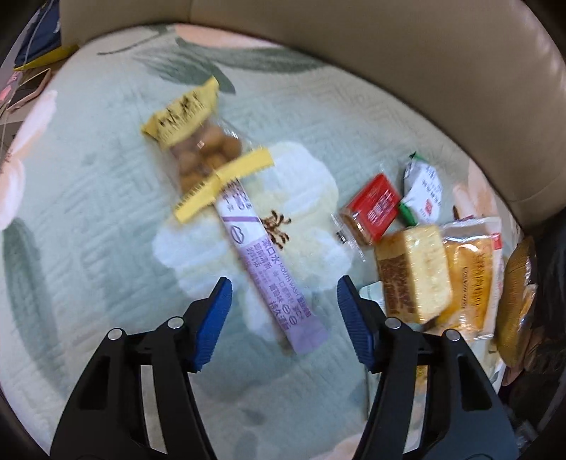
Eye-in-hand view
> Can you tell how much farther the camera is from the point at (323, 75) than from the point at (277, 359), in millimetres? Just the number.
52
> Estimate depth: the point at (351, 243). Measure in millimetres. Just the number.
158
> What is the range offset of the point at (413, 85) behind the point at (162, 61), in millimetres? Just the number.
40
